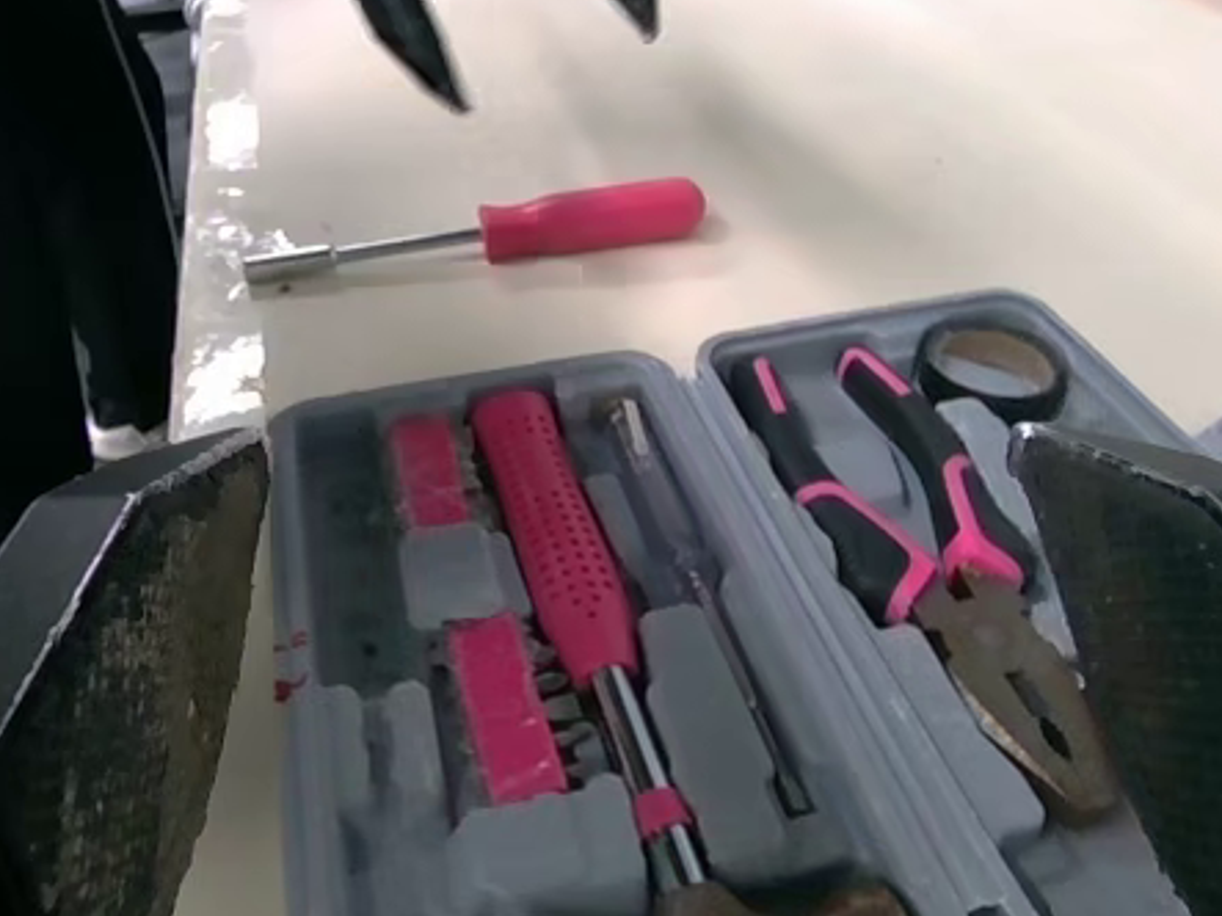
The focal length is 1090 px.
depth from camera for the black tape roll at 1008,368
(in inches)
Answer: 12.6 in.
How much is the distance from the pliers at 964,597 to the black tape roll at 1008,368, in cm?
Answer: 9.6 cm.
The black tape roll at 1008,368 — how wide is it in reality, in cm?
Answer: 4.2 cm.
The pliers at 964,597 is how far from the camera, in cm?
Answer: 25.4 cm.
